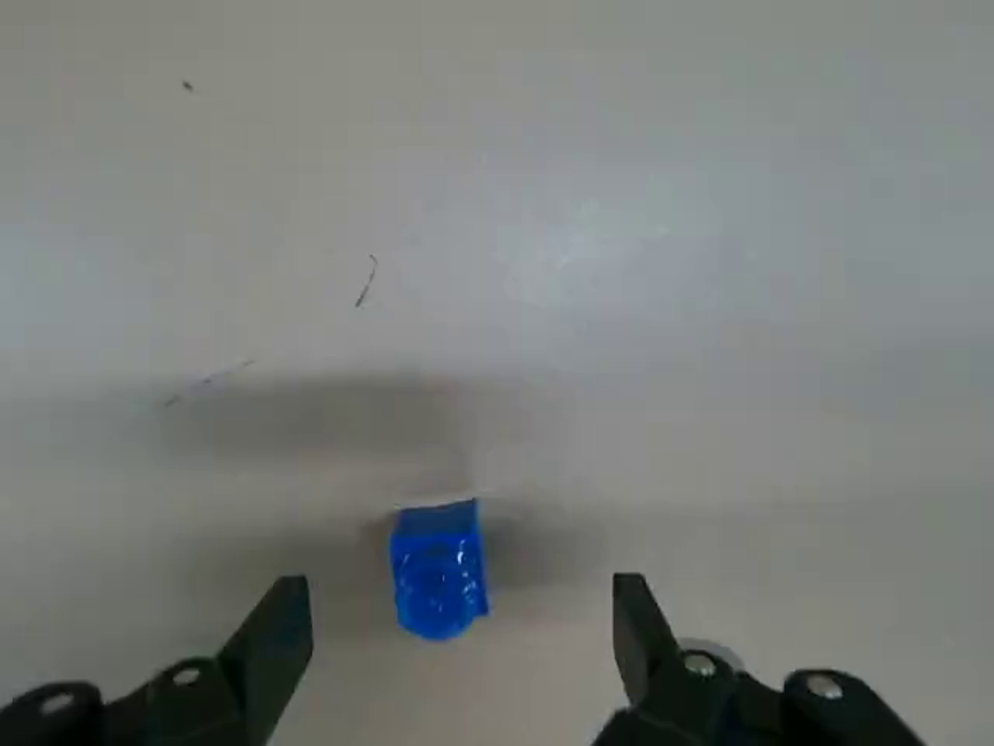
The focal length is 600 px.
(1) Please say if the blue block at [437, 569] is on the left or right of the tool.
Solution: left
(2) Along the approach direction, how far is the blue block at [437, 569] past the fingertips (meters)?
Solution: 0.033
